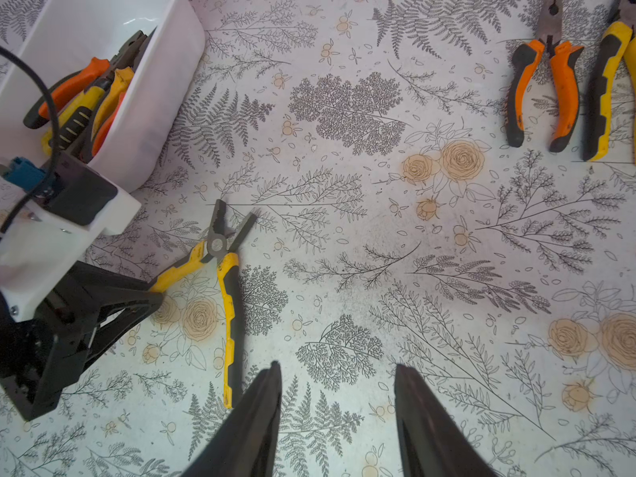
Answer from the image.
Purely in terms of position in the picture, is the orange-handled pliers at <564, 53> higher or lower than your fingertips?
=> Higher.
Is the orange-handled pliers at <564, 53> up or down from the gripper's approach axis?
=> Up.
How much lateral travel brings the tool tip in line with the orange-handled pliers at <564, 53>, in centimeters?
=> 20.1 centimeters right.
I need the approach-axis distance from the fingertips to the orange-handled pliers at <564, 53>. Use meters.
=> 0.217 meters forward.
